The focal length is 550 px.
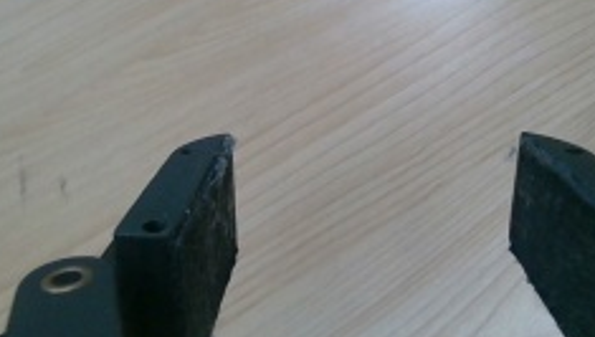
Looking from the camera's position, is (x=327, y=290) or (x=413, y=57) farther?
(x=413, y=57)

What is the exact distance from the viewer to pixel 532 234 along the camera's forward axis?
9.5 cm

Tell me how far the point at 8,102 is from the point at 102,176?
4.28 inches

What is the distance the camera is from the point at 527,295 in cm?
18.2

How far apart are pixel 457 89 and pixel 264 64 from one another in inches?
4.05

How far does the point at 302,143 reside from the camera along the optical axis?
0.821 ft

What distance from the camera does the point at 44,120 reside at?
12.40 inches

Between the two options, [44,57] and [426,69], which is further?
[44,57]

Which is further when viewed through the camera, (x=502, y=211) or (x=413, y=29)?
(x=413, y=29)

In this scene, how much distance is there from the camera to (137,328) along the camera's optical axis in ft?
0.25

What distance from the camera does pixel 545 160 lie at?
0.294ft

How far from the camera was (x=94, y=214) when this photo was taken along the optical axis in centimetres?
26.0

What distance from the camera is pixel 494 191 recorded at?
8.20 inches

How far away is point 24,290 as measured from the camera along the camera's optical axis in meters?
0.07

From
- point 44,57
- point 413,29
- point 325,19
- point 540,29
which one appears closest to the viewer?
point 540,29

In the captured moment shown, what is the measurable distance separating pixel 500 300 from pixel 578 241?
111 mm

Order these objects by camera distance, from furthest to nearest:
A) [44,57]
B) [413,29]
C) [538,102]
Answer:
[44,57], [413,29], [538,102]

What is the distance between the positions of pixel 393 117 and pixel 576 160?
15.7 centimetres

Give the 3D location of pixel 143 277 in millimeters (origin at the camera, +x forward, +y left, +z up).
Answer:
(74, 20, -14)

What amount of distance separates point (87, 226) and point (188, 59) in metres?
0.11

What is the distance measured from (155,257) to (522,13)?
24.3cm

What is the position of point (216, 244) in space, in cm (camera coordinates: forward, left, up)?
(9.2, 1.3, -1.2)

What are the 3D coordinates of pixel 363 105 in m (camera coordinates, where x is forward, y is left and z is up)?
(0.254, -0.031, 0.030)
